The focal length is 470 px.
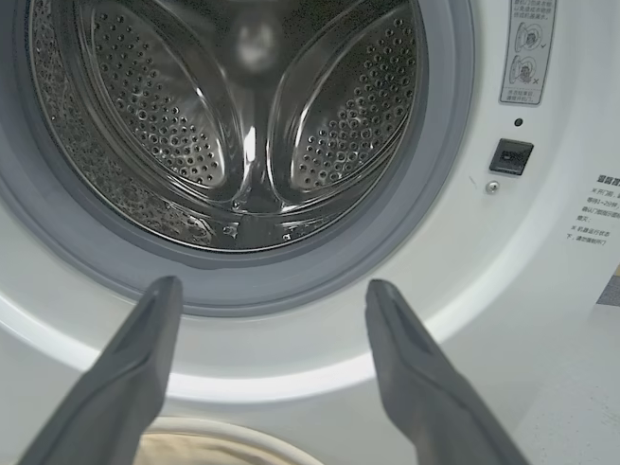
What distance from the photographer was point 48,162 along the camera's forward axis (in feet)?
1.144

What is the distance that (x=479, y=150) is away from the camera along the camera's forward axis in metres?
0.300

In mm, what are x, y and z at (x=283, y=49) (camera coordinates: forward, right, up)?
(566, -31, 220)

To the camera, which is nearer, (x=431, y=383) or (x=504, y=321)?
(x=431, y=383)

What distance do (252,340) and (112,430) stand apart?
12.92 inches

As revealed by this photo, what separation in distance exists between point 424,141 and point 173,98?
16.36 inches

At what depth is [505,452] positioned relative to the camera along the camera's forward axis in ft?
0.208

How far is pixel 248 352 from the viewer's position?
39.6 centimetres

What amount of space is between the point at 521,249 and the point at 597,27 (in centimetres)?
14.1

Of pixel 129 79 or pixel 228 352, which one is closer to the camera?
pixel 228 352

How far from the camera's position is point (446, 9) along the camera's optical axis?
0.255 metres

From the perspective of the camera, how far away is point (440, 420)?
7.1cm

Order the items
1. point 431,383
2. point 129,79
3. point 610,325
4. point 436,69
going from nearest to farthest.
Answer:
point 431,383 → point 436,69 → point 129,79 → point 610,325

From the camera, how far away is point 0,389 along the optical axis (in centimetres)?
39.9

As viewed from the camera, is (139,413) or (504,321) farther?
(504,321)

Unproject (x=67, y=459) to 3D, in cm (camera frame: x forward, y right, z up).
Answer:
(6.2, -3.3, -3.2)

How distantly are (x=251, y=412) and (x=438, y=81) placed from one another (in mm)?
306

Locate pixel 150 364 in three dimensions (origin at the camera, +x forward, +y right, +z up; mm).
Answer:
(79, -27, -23)

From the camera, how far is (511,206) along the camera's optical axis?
318 mm

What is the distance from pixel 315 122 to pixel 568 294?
36.5 cm

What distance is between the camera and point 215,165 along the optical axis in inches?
25.58

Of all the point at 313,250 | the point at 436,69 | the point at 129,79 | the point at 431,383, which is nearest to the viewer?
the point at 431,383

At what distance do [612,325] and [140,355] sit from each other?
1183mm
